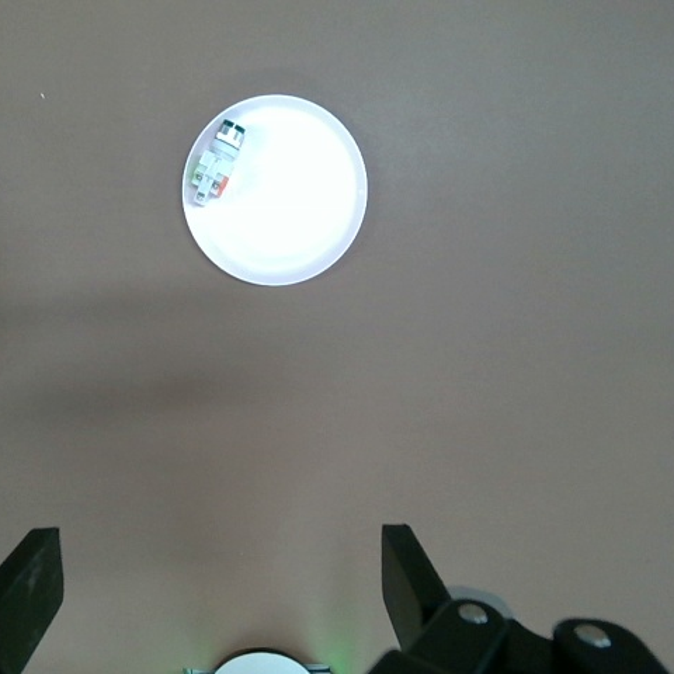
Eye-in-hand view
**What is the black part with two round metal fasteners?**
It is part of the gripper.

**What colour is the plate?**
White

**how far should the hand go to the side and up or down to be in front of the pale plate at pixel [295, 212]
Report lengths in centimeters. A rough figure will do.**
5 cm to the right / 14 cm up.

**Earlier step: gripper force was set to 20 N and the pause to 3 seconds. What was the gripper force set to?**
20 N

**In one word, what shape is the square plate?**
Round

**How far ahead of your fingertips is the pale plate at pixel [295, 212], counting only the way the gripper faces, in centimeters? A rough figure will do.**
About 41 cm.

